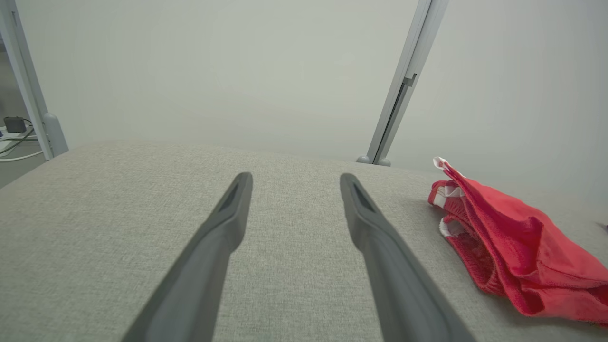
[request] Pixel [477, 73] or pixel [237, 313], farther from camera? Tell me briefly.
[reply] In this photo, of pixel [477, 73] and pixel [237, 313], the more distant one is pixel [477, 73].
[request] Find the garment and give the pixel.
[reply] [512, 237]
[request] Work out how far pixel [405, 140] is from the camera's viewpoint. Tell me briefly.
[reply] Pixel [405, 140] appears at a camera distance of 27.9 inches.
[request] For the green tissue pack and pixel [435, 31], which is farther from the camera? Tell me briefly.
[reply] No green tissue pack in view, so I can't say.
